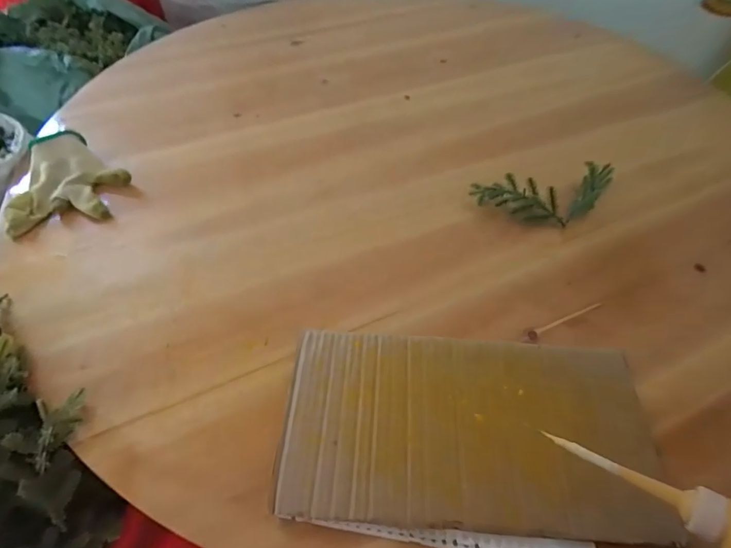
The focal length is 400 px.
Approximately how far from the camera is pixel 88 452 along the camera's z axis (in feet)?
1.130

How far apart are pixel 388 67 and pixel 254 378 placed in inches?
25.01

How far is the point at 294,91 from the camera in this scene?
70.3 cm

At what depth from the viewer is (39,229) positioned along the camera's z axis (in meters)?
0.501

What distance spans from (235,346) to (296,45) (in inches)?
26.55

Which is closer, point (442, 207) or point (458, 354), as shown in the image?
point (458, 354)

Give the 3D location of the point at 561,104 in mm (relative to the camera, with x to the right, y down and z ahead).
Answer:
(329, -284, 669)

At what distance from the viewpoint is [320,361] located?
1.286 feet

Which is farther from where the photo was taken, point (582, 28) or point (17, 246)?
point (582, 28)

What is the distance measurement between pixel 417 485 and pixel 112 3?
4.401 ft

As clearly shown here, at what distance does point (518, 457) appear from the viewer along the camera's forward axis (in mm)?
340

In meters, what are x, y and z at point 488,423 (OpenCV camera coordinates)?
(0.110, 0.134, 0.359)

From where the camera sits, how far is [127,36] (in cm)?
100.9

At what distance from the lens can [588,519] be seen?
0.317 metres

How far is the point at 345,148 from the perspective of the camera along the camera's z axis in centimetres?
60.8

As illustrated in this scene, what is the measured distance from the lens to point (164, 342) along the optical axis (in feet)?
1.354

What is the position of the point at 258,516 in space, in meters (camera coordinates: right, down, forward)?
(-0.084, 0.190, 0.313)

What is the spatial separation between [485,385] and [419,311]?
9.9 centimetres

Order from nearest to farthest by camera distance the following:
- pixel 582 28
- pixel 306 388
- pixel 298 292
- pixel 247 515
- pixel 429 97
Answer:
pixel 247 515 → pixel 306 388 → pixel 298 292 → pixel 429 97 → pixel 582 28

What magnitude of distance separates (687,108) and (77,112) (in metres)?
0.976

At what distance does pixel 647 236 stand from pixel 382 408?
39.7 centimetres

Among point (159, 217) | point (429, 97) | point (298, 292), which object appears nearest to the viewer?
point (298, 292)
